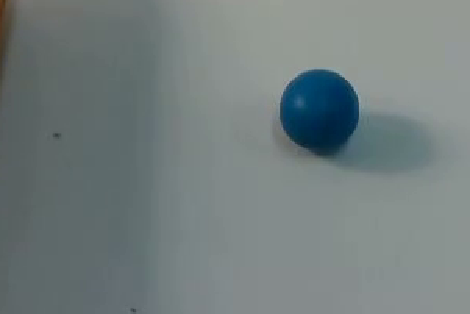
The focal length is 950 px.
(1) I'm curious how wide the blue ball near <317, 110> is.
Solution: Measured across, the blue ball near <317, 110> comes to 4.3cm.
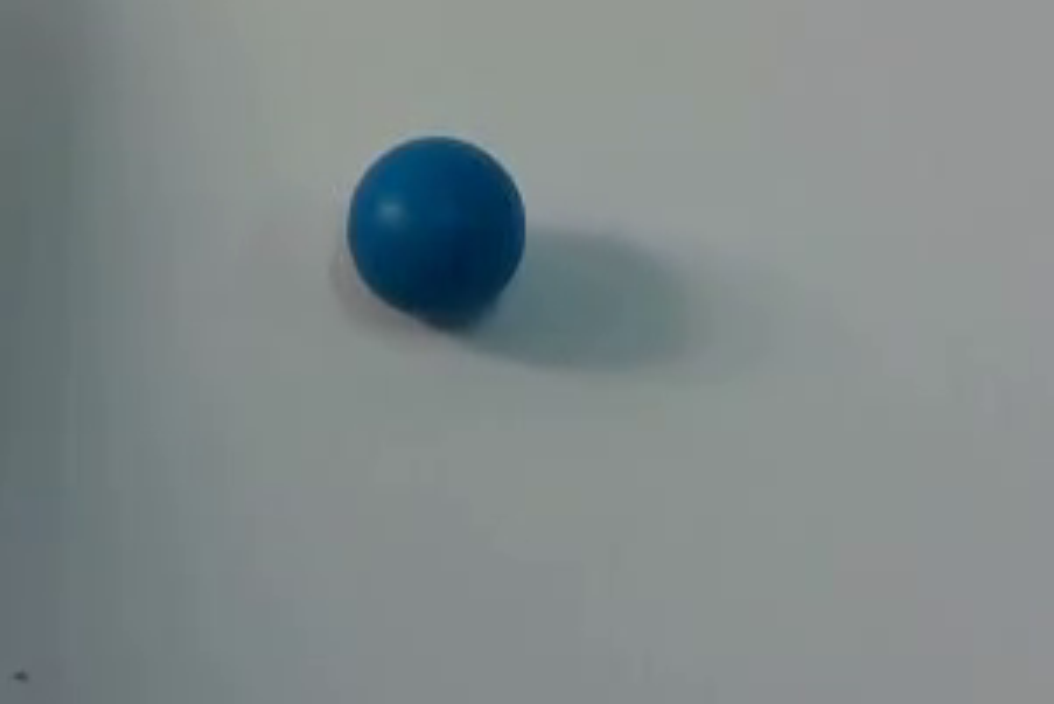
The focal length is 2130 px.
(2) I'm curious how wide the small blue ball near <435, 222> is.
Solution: Measured across, the small blue ball near <435, 222> comes to 4.2cm.
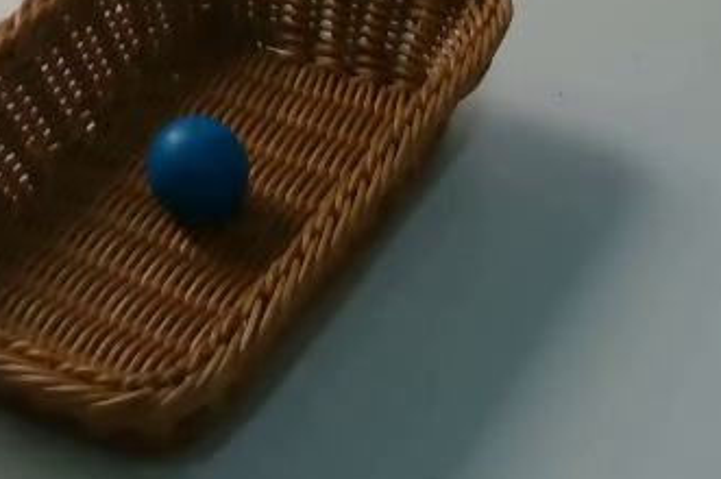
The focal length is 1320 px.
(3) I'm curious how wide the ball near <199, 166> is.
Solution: Measured across, the ball near <199, 166> comes to 4.3cm.
